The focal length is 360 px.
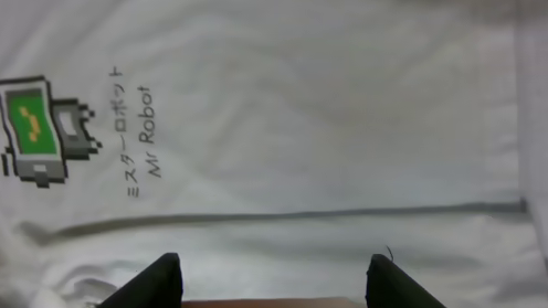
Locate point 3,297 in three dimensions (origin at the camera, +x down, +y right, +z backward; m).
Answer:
(0.174, -0.328, -0.433)

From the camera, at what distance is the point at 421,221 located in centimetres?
23.5

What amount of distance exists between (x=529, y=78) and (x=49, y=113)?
39.2 cm

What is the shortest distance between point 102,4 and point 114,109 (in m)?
0.089

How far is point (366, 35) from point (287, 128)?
8.1cm

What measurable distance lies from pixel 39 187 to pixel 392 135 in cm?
35.4

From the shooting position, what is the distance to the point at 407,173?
0.233m

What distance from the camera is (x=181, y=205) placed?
0.306 metres

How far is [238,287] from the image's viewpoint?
30.1cm

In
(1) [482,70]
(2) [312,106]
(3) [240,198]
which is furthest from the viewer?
(3) [240,198]

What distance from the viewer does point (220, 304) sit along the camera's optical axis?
312 mm

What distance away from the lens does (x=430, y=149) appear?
8.88 inches

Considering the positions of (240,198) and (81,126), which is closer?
(240,198)

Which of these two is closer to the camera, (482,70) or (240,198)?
(482,70)

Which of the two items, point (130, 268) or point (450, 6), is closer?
point (450, 6)

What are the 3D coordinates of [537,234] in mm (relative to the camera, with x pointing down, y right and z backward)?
(48, 157, -212)

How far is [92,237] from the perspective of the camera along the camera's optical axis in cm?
35.6

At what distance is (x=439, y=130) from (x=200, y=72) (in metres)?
0.176

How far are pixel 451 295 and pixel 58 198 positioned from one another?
1.196 feet

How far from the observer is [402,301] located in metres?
0.070

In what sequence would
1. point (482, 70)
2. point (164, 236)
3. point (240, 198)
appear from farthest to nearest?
point (164, 236)
point (240, 198)
point (482, 70)

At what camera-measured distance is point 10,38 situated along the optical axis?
349 millimetres

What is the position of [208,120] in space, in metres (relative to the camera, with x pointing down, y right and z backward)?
(-0.026, -0.052, -0.282)
